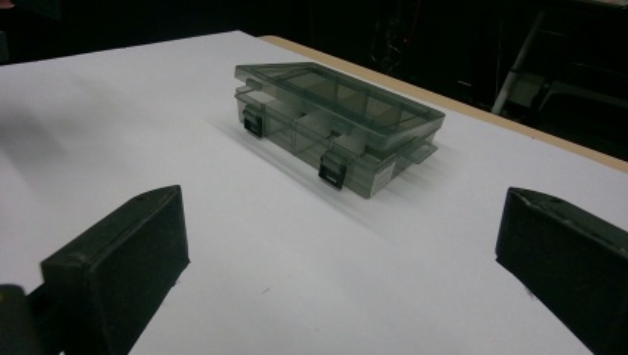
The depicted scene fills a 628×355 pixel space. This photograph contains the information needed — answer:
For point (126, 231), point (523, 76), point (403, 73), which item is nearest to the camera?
point (126, 231)

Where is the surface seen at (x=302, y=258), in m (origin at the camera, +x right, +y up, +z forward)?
(-0.008, -0.061, 0.240)

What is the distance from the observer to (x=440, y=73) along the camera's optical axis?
1831 millimetres

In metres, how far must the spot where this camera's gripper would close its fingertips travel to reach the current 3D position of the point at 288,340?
0.123

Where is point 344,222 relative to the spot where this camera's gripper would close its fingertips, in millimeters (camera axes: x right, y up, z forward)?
(17, -32, 160)

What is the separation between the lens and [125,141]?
33.8cm

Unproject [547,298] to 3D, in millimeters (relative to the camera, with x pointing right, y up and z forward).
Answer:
(55, -29, 76)

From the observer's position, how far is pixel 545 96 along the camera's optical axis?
1.018m

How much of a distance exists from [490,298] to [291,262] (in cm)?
14.4

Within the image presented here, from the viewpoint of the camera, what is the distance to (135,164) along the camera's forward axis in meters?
0.309

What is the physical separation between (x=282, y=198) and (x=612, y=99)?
158.7 centimetres

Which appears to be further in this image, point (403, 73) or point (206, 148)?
point (403, 73)

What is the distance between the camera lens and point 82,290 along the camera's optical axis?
0.174ft

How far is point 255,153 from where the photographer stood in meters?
0.342

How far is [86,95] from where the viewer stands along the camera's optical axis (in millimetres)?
409

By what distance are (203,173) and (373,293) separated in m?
0.189

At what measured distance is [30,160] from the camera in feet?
0.988

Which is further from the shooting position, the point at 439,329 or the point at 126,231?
the point at 439,329

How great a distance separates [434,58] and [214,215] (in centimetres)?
188.2

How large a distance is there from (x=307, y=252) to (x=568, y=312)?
0.186 m

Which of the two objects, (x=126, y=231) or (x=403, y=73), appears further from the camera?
(x=403, y=73)

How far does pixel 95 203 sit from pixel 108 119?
0.148 metres

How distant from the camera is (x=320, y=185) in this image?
1.012ft

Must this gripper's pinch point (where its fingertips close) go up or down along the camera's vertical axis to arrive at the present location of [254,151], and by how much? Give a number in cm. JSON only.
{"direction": "up", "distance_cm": 3.3}

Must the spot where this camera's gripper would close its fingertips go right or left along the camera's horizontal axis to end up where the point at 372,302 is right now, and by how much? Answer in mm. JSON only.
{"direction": "right", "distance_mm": 31}

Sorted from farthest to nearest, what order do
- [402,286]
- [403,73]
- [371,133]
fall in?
[403,73]
[371,133]
[402,286]

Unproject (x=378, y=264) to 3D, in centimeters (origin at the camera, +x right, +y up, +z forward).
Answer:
(4.9, -6.6, 24.1)
